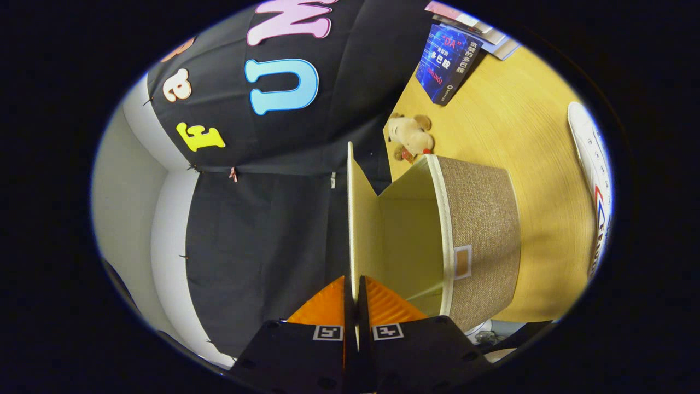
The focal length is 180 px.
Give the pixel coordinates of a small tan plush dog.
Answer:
[413,135]

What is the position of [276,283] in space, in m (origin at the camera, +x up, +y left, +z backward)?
(-0.519, 0.447, -0.869)

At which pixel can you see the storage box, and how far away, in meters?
[481, 235], 0.156 meters

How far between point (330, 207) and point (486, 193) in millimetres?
939

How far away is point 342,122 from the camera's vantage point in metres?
0.807

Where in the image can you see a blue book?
[448,63]

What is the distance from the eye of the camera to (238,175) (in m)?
1.044

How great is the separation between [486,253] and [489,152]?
0.744 feet

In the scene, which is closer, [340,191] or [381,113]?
[381,113]

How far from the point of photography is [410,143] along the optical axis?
1.474 ft

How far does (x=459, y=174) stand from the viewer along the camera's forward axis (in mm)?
171

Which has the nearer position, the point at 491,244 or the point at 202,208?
the point at 491,244

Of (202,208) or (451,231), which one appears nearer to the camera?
(451,231)

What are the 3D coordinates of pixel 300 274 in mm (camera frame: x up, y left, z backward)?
(-456, 306, -908)

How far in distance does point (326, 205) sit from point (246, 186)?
22.02 inches

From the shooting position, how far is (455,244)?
0.148m

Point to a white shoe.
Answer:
[593,180]

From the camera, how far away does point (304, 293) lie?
0.874 metres

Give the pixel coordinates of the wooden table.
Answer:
(525, 120)

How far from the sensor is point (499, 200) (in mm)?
177

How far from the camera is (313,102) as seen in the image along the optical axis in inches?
25.86
